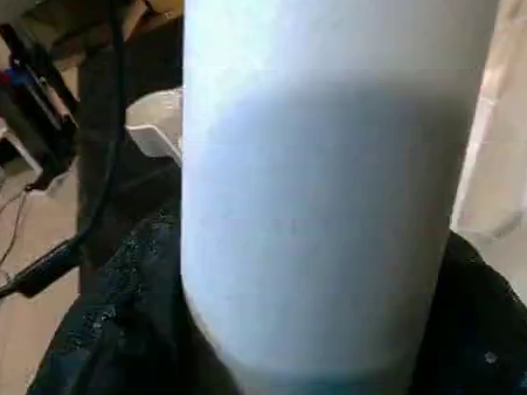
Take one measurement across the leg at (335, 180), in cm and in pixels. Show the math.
True size ≈ 3.9 cm
Edge pixels: (183, 178), (457, 182)
Size in pixels = √((457 - 183)² + (182 - 178)²) = 274 px
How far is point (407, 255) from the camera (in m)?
0.064
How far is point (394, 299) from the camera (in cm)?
6.6
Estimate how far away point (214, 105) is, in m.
0.060
